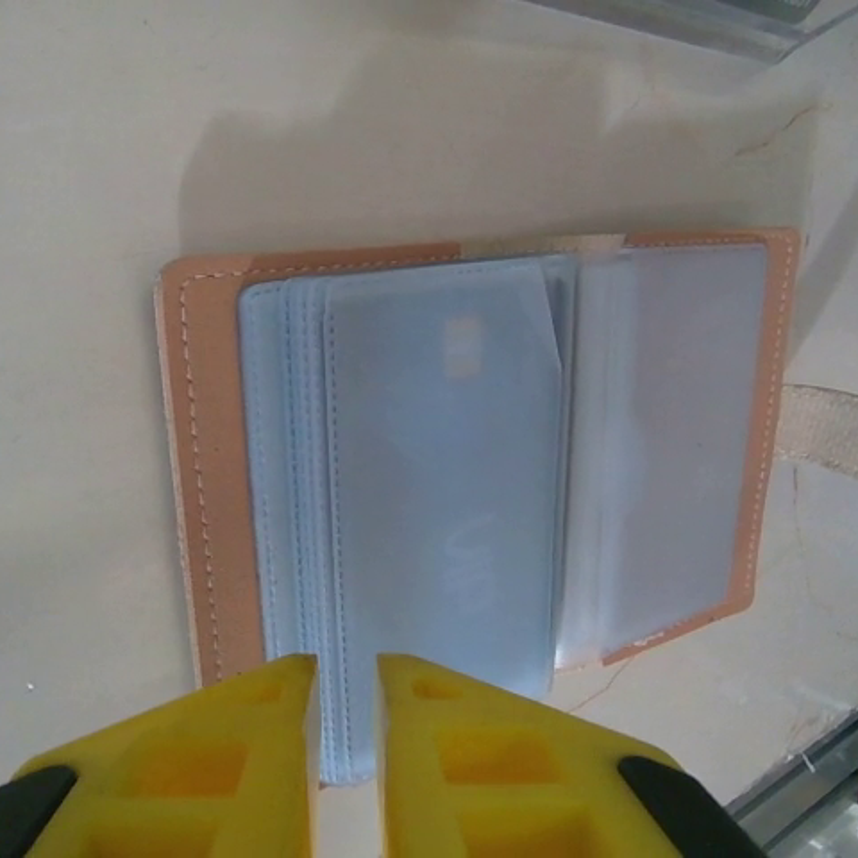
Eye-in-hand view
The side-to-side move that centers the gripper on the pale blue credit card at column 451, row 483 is 2 centimeters to the right.
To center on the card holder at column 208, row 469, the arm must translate left.
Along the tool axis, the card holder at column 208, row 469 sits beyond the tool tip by 3 centimeters.
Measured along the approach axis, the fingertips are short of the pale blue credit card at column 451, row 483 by 4 centimeters.
